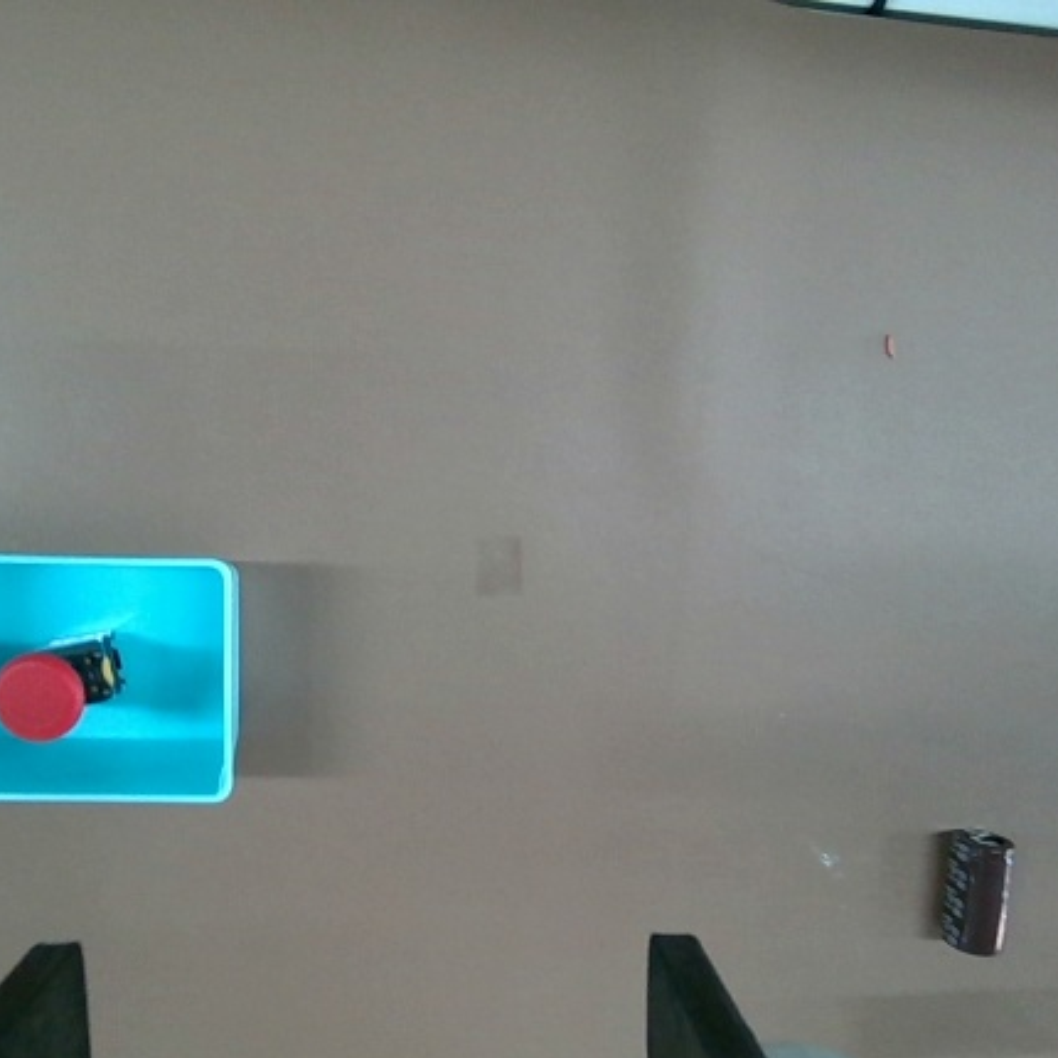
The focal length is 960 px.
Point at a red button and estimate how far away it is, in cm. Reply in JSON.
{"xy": [40, 700], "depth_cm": 41.0}
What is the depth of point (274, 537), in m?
0.48
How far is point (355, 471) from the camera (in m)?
0.48
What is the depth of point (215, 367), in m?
0.47
